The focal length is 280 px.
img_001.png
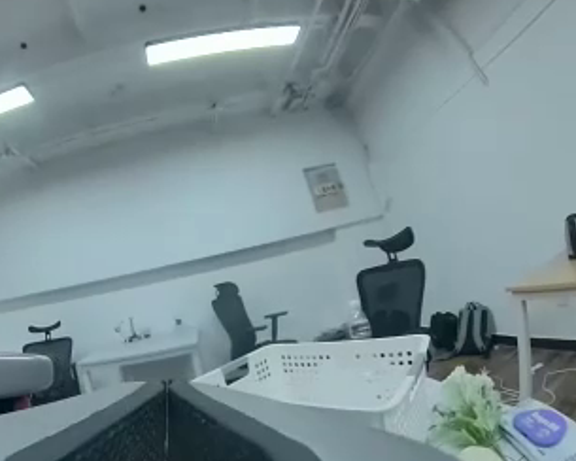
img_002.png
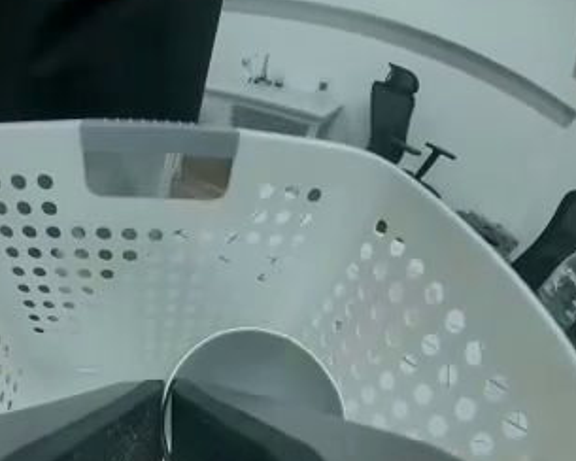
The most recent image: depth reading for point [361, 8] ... 7 feet
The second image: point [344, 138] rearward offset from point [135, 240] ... 8 feet
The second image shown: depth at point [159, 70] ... 1 foot
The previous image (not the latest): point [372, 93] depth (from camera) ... 11 feet
